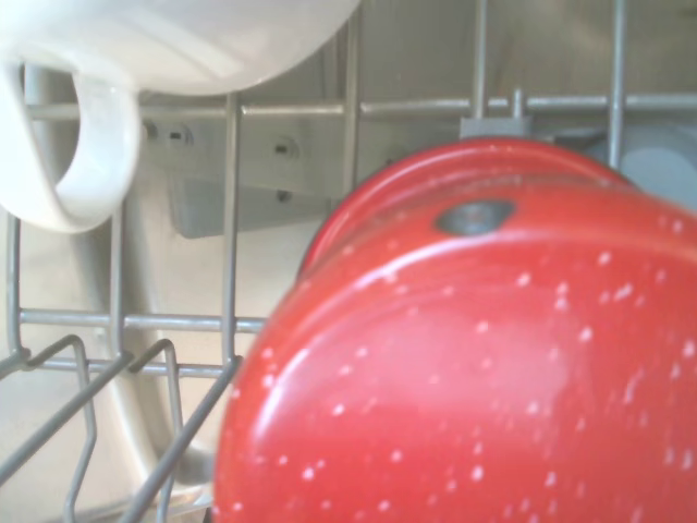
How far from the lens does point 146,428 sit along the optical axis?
1.161 feet

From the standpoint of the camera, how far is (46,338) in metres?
0.312

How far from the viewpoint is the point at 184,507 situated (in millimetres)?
375

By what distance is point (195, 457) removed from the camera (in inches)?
14.61

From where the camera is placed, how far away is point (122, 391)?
1.134ft

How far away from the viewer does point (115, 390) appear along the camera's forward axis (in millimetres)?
344

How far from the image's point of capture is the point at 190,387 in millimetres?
343

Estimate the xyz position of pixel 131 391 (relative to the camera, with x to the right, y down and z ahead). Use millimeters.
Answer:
(-120, 67, 348)

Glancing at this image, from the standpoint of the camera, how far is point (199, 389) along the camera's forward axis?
34.2cm

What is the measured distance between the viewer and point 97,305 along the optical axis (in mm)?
316
